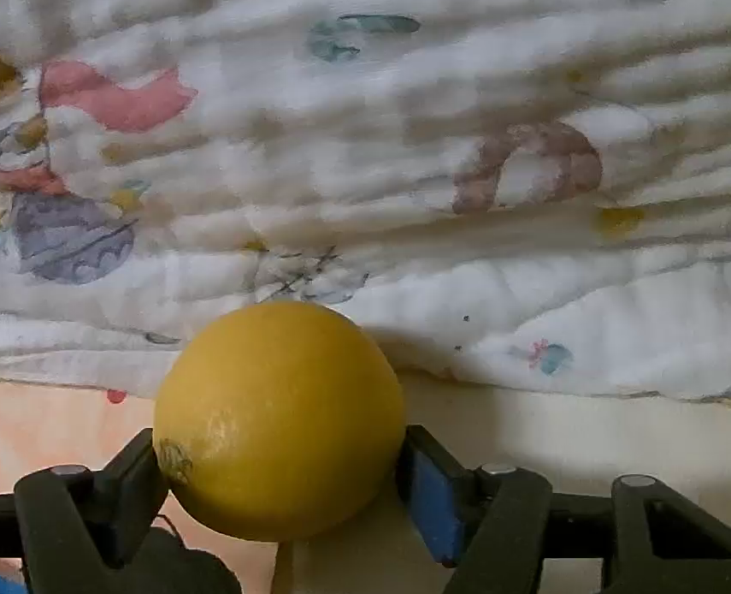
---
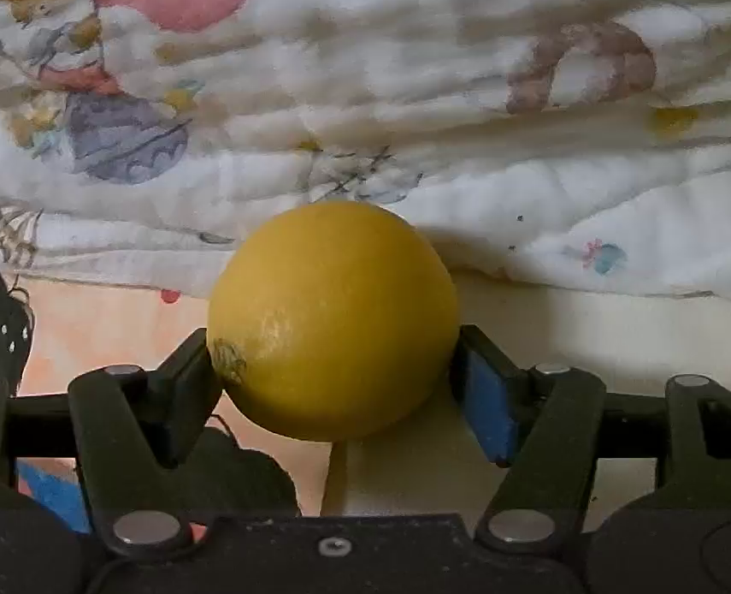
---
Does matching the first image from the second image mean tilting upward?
yes
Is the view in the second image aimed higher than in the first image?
no
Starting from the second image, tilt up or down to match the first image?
up
